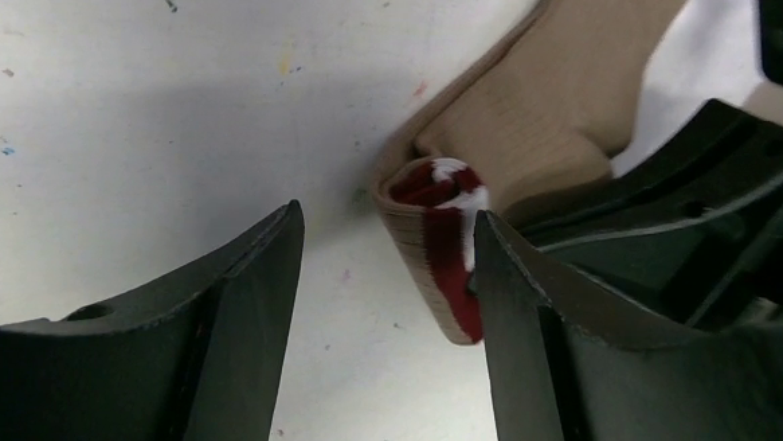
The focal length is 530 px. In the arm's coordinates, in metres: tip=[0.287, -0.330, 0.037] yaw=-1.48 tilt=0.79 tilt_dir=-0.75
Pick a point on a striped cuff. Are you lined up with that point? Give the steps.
Striped cuff: pixel (438, 233)
Spot straight below the gripper: (344, 188)
Error right in the image ≈ 0.016 m
Error up in the image ≈ -0.009 m
Image right, in the arm's axes = (cos(yaw), sin(yaw)) = (cos(-1.48), sin(-1.48)) = (0.091, -0.996)
Image up, in the arm's axes = (-sin(yaw), cos(yaw)) = (0.996, 0.091)
Move = error right * image right + error up * image up = 0.016 * (0.091, -0.996) + (-0.009) * (0.996, 0.091) = (-0.008, -0.017) m
New position = tip + move = (0.287, -0.330) + (-0.008, -0.017) = (0.279, -0.347) m
Length of the move = sqrt((-0.008)^2 + (-0.017)^2) = 0.019 m
Lined up (within 0.02 m)? 0.019 < 0.02, so yes
